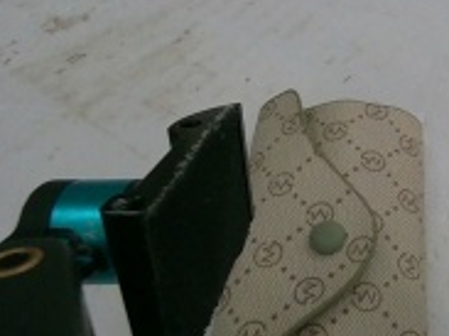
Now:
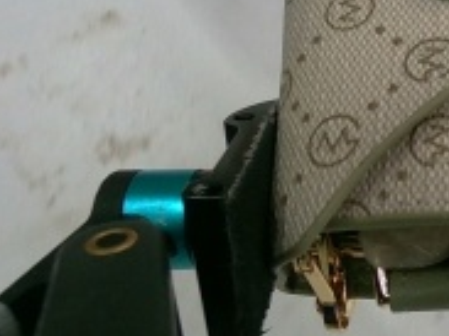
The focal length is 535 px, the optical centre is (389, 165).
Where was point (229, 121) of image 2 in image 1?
on the gripper
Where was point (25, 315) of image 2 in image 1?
on the gripper
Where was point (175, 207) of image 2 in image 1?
on the gripper
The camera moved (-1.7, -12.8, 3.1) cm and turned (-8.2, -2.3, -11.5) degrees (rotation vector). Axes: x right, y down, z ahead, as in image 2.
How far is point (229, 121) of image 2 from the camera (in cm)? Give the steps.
Same point in image 1: it moves with the camera, so can't triangulate
Depth: about 10.4 cm
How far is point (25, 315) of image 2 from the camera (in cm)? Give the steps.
Same point in image 1: it moves with the camera, so can't triangulate
Depth: about 6.9 cm
